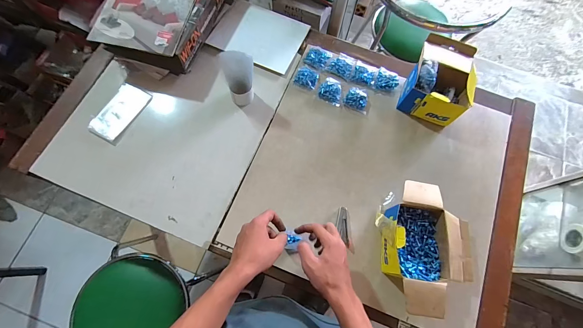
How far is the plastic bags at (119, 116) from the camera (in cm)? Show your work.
Opposite edges: (140, 88), (98, 136)
Real size ≈ 16.4 cm
Size in the image = √((140 − 98)² + (136 − 88)²) = 64 px
Focal length ≈ 280 px
Depth = focal length × real size ÷ size in the image = 280 × 16.4 ÷ 64 = 71.8 cm
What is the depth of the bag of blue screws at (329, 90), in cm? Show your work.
Opposite edges: (318, 89), (340, 100)
Real size ≈ 6.8 cm
Size in the image = √((340 − 318)² + (100 − 89)²) = 25 px
Depth = focal length × real size ÷ size in the image = 280 × 6.8 ÷ 25 = 76.2 cm
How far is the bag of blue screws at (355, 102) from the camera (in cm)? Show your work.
Opposite edges: (345, 95), (367, 103)
Real size ≈ 6.5 cm
Size in the image = √((367 − 345)² + (103 − 95)²) = 23 px
Depth = focal length × real size ÷ size in the image = 280 × 6.5 ÷ 23 = 79.1 cm
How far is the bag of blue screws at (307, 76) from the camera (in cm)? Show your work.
Opposite edges: (295, 74), (316, 85)
Real size ≈ 6.5 cm
Size in the image = √((316 − 295)² + (85 − 74)²) = 24 px
Depth = focal length × real size ÷ size in the image = 280 × 6.5 ÷ 24 = 75.8 cm
